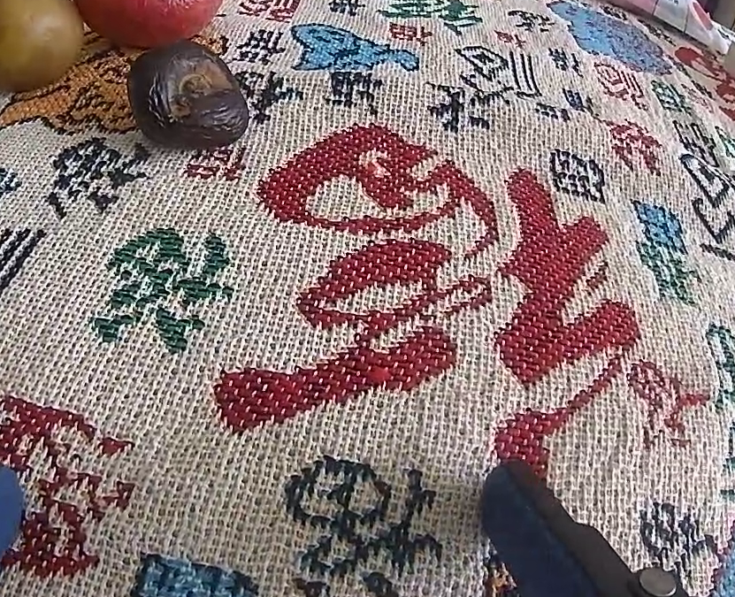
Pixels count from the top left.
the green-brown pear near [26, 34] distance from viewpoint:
16 cm
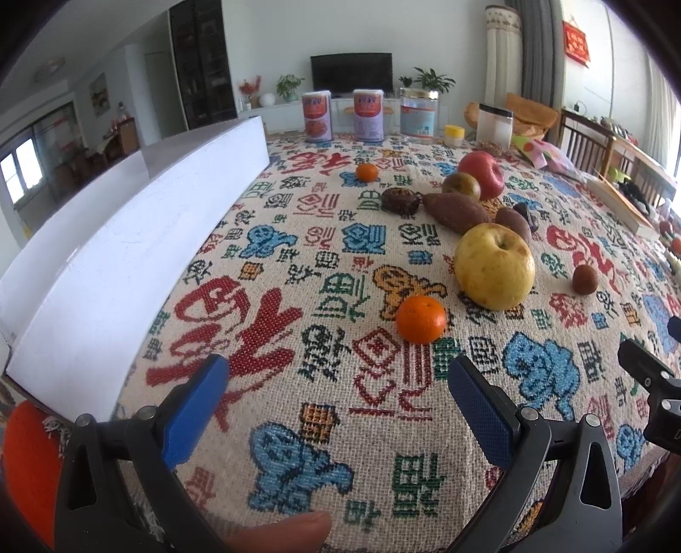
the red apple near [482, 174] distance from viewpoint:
27 cm
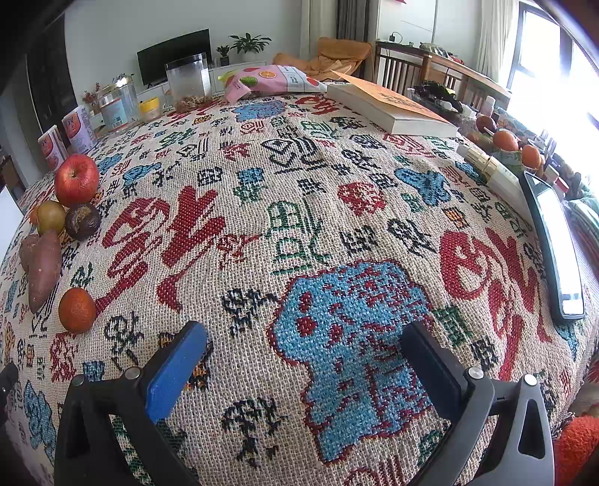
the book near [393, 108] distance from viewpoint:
24 cm
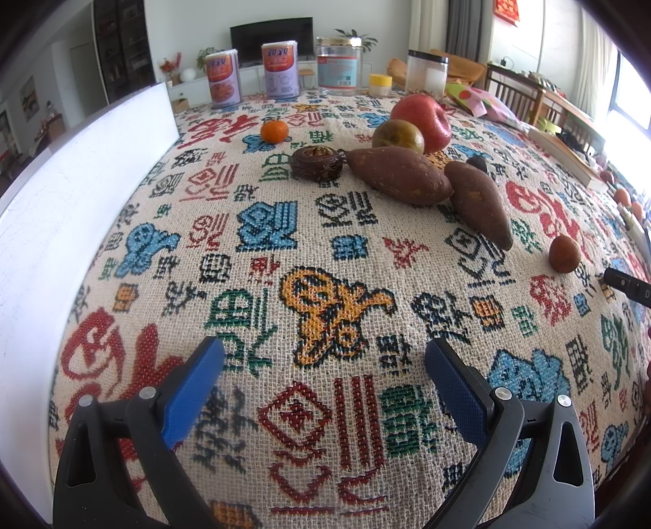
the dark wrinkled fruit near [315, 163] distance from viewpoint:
18 cm
